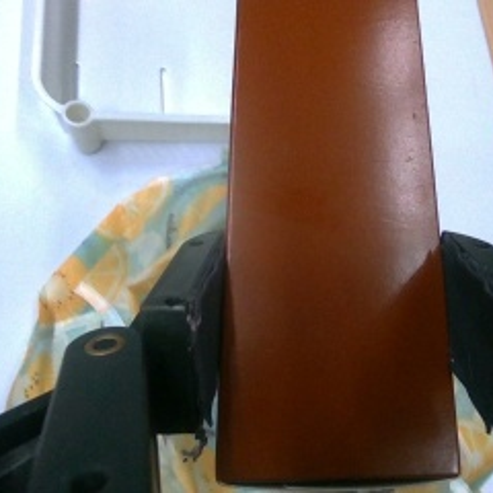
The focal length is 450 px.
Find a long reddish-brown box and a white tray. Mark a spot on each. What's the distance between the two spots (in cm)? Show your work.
Long reddish-brown box: at (327, 235), depth ~ 8.6 cm
White tray: at (74, 114), depth ~ 24.9 cm
Gap across the image ~ 14.6 cm
Depth gap = 24.9 - 8.6 = 16.3 cm
Distance = sqrt(gap across the image**2 + depth gap**2) = sqrt(14.6**2 + 16.3**2) = 21.9 cm
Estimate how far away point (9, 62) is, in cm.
28.3
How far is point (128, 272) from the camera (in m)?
0.24
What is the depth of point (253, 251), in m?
0.09
